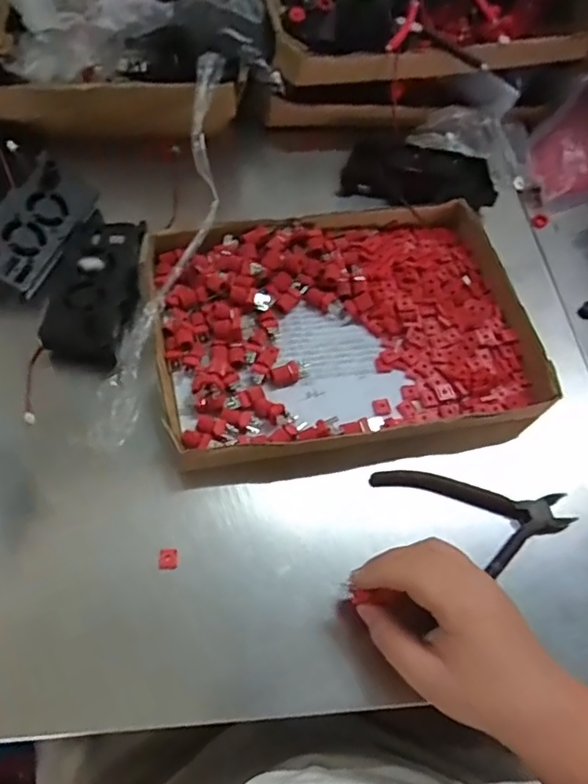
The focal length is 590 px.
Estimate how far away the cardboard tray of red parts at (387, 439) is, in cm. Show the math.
Edges: (154, 364), (536, 330)
True span ≈ 32.6 cm
Apparent span = √((536 - 154)² + (364 - 330)²) = 384 px
Depth = focal length · true span / apparent span = 590 · 32.6 / 384 = 50.1 cm
